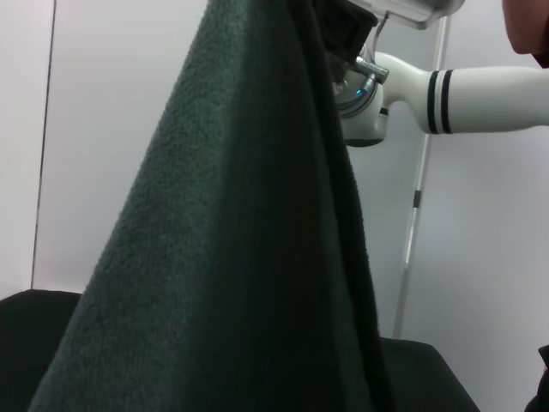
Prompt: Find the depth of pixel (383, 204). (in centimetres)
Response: About 111.2 centimetres.

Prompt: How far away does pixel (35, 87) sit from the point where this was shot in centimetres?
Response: About 69.0 centimetres.

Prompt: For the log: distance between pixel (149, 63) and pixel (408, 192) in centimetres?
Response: About 62.4 centimetres.

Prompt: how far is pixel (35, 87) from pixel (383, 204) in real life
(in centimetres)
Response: About 70.8 centimetres.

